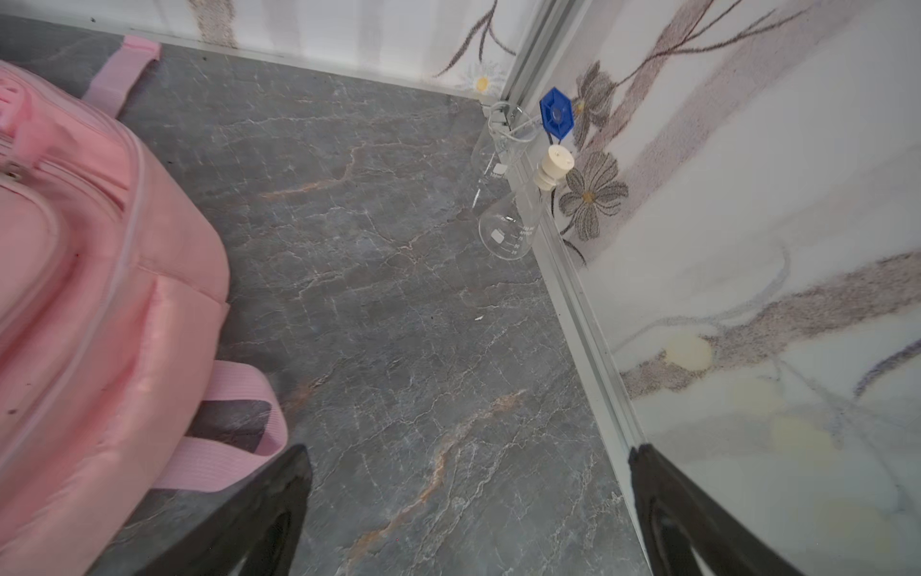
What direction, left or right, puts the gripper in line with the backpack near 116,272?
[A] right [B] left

B

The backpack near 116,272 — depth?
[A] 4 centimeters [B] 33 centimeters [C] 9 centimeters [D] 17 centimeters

D

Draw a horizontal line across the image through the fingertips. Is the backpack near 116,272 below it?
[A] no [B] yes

A

